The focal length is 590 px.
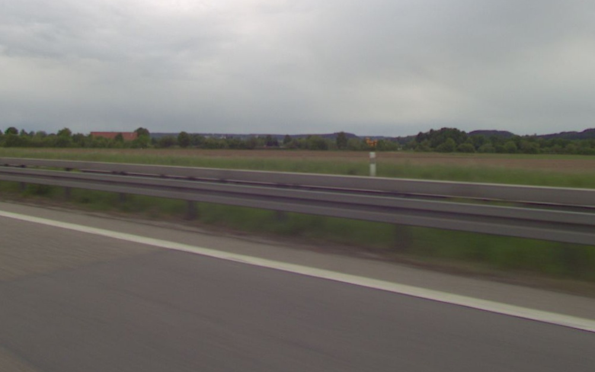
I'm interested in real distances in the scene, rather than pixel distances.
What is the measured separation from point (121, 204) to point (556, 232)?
7827mm

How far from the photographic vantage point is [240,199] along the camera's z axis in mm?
8884

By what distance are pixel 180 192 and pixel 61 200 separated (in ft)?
14.2

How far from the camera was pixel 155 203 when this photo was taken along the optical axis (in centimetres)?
1116

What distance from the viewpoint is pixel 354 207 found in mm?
7703

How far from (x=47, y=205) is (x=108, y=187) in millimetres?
2076

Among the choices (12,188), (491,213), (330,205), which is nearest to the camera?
(491,213)

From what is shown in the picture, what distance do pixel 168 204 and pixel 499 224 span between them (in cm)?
641

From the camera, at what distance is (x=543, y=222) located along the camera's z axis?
638 cm

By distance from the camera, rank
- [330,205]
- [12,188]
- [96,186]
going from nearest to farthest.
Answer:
[330,205]
[96,186]
[12,188]

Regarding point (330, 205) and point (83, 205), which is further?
point (83, 205)

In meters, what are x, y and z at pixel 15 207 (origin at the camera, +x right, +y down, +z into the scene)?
(-5.70, 0.43, 11.75)

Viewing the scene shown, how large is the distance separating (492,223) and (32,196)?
34.5ft

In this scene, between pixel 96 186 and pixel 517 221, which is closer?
pixel 517 221

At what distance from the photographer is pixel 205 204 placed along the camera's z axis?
10626 mm

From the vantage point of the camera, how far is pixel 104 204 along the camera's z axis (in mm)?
11360

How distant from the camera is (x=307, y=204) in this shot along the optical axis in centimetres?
813

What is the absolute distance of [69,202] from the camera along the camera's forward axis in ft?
40.0

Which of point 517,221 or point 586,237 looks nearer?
point 586,237

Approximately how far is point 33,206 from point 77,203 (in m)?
0.97

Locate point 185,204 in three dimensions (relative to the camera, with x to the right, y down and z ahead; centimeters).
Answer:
(-209, 33, 1089)

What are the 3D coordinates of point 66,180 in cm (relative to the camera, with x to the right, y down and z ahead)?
(-474, -11, 1193)

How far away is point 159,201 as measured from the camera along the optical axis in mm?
11202
